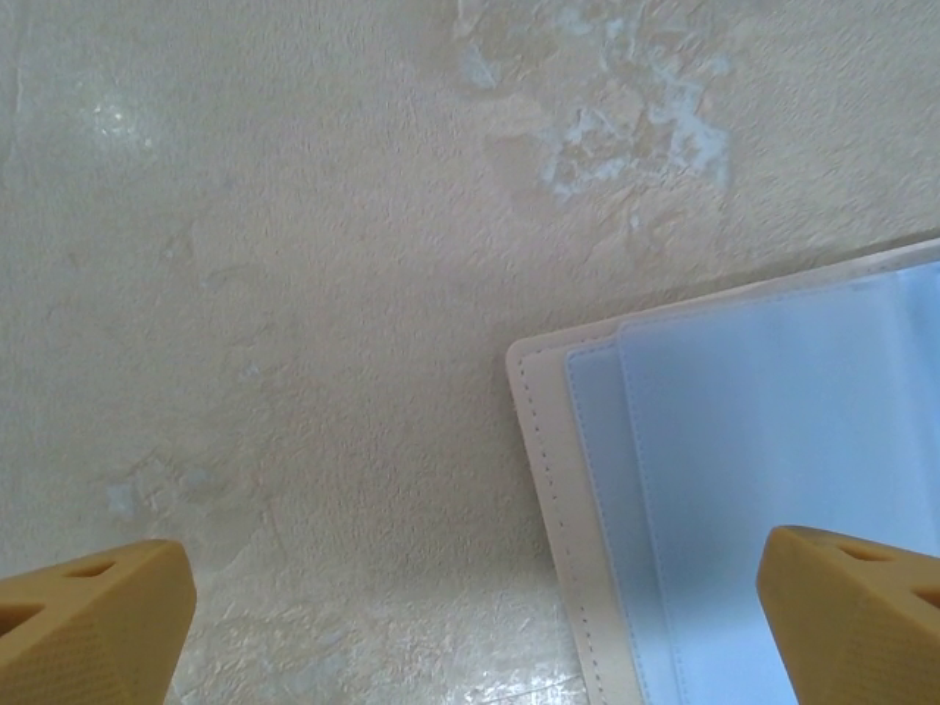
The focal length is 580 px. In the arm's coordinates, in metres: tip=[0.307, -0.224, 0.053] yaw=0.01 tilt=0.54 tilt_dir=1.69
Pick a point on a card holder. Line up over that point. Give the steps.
Card holder: at (735, 485)
Where the gripper would land: (479, 512)
Error right in the picture ≈ 0.055 m
Error up in the picture ≈ 0.007 m
Picture right, in the arm's axes = (cos(yaw), sin(yaw)) = (cos(0.01), sin(0.01)) = (1.000, 0.010)
Picture up, in the arm's axes = (-sin(yaw), cos(yaw)) = (-0.010, 1.000)
Move = error right × picture right + error up × picture up = 0.055 × (1.000, 0.010) + 0.007 × (-0.010, 1.000) = (0.055, 0.008) m
Goal = tip + move = (0.307, -0.224) + (0.055, 0.008) = (0.362, -0.216) m
Length of the move = √(0.055² + 0.008²) = 0.056 m
Lined up before moving (within 0.02 m)? 0.056 ≥ 0.02, so no
